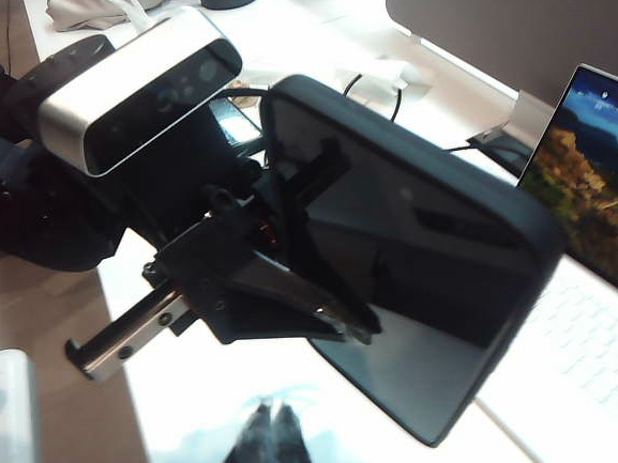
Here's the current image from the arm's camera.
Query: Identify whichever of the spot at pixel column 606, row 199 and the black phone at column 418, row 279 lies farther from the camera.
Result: The spot at pixel column 606, row 199
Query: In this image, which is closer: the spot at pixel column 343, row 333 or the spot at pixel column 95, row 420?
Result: The spot at pixel column 343, row 333
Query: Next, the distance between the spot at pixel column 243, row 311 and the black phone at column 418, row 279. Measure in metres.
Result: 0.103 metres
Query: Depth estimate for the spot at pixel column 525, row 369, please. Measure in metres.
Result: 0.489 metres
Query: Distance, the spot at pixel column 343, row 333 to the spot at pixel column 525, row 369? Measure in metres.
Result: 0.384 metres
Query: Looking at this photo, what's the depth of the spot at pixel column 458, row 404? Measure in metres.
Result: 0.160 metres
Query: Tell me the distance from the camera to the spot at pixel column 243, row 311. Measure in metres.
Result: 0.211 metres
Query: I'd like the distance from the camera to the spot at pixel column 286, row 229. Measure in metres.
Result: 0.170 metres
